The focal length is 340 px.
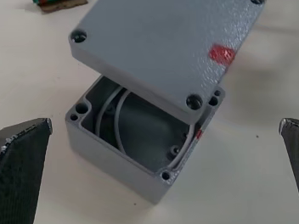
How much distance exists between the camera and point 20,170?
7.7cm

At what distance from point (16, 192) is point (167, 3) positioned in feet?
0.40

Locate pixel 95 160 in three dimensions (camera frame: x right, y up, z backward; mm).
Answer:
(-34, -30, -210)

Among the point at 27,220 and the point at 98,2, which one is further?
the point at 98,2

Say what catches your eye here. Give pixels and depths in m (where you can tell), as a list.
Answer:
- shallow square grey plastic lid [166, 37]: 0.157 m
- deeper square grey plastic box [142, 155]

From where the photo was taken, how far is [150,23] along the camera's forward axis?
0.16 m

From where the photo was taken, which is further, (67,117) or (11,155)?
(67,117)

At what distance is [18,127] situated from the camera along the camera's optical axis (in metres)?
0.09

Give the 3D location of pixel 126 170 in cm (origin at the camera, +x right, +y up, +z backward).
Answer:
(-1.4, -3.4, -19.5)

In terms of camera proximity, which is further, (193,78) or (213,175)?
(213,175)

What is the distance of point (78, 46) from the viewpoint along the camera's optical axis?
0.497 feet

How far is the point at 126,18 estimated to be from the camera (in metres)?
0.16

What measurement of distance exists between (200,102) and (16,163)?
91 millimetres

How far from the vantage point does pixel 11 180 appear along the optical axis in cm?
7.1

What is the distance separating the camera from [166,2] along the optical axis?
0.16m

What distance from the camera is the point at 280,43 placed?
0.974ft

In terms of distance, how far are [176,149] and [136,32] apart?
0.306 ft

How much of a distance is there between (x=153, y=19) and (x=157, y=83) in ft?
0.11
